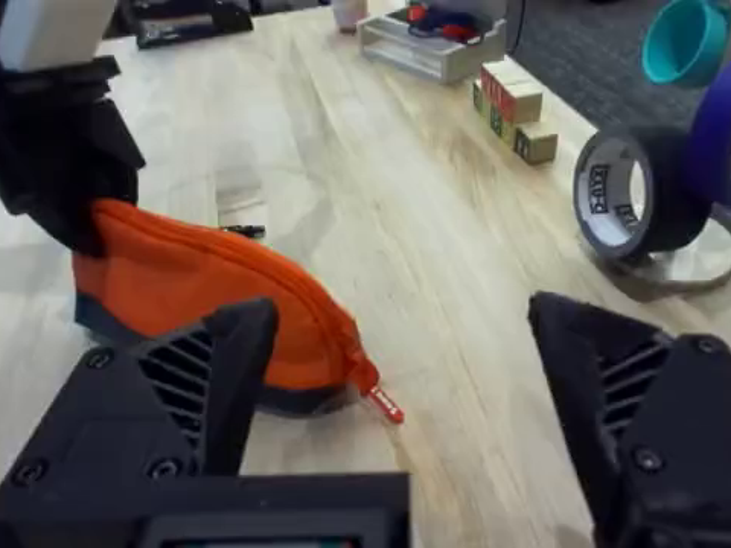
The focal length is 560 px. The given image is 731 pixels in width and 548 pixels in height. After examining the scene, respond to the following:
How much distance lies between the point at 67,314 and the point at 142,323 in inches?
4.64

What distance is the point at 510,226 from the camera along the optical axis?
47.8 centimetres

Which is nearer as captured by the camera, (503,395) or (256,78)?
(503,395)

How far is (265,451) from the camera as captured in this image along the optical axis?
0.34 meters

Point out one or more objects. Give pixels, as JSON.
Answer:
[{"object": "clear tray", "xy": [431, 37]}]

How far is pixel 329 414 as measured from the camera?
0.36 meters

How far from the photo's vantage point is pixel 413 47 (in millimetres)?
738

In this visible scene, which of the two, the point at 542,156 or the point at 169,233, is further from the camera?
the point at 542,156

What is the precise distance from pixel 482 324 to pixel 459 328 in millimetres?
17

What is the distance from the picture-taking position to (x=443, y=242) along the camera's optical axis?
1.541 feet

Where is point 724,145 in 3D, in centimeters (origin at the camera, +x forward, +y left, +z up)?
(30.2, -20.3, 7.3)

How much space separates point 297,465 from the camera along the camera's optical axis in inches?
13.15

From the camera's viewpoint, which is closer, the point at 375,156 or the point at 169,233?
the point at 169,233

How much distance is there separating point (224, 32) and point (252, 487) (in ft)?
3.12

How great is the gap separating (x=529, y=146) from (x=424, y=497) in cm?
35.8

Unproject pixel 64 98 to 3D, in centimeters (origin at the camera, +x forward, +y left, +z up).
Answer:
(36.5, 19.0, 11.2)

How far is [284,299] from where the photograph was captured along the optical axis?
32.5 centimetres

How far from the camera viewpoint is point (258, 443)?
0.35 m
